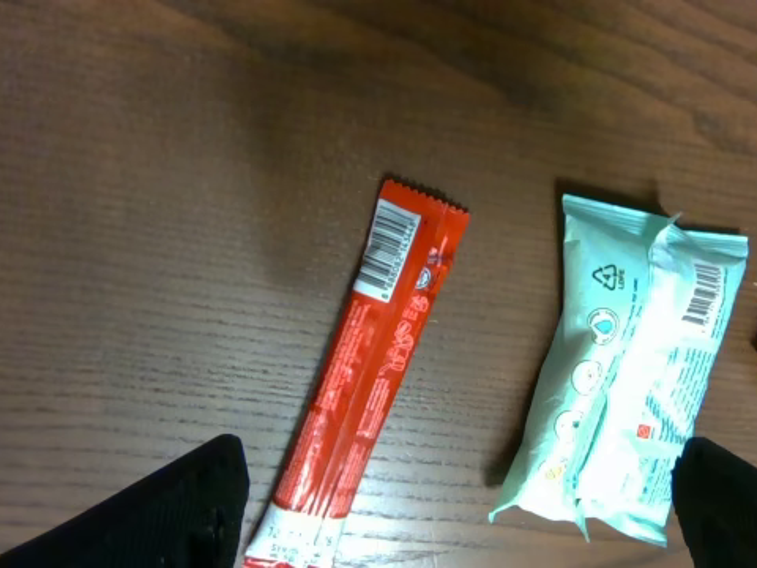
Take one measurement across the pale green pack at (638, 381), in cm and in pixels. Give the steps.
Physical span ≈ 6.7 cm
Edges: (545, 360), (702, 396)
Span in the image = √((702 − 545)² + (396 − 360)²) = 161 px
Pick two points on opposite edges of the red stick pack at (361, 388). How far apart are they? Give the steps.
Physical span ≈ 2.7 cm
Edges: (324, 375), (392, 400)
Span in the image = √((392 − 324)² + (400 − 375)²) = 72 px
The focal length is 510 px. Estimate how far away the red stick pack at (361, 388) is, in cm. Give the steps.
Distance from the camera = focal length × physical span ÷ span in the image = 510 × 2.7 ÷ 72 = 19.1 cm
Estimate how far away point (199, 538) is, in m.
0.081
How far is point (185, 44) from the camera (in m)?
0.162
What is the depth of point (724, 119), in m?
0.206
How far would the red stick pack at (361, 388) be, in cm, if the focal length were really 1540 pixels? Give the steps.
Distance from the camera = focal length × physical span ÷ span in the image = 1540 × 2.7 ÷ 72 = 57.8 cm
